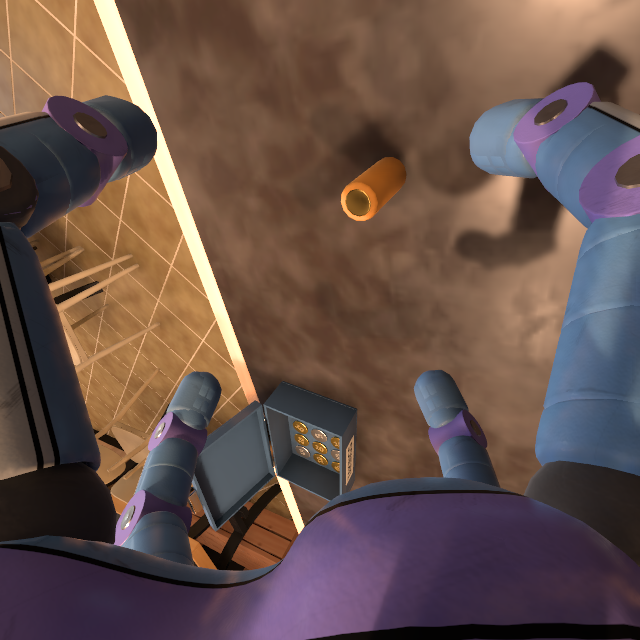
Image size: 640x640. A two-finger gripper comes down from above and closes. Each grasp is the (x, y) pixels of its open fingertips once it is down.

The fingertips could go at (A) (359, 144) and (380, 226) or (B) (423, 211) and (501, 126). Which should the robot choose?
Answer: A

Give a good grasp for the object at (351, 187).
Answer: [[354, 157], [398, 213]]

